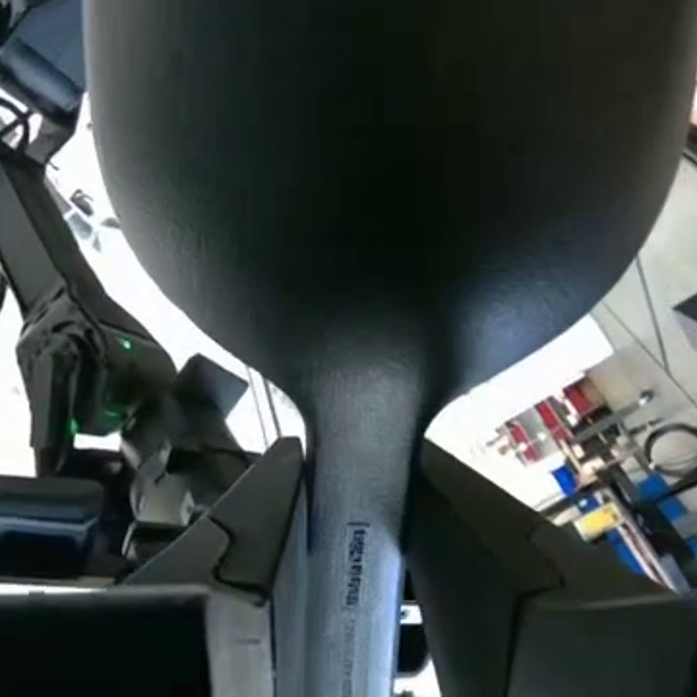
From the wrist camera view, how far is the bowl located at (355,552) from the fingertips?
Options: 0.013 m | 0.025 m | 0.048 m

0.025 m

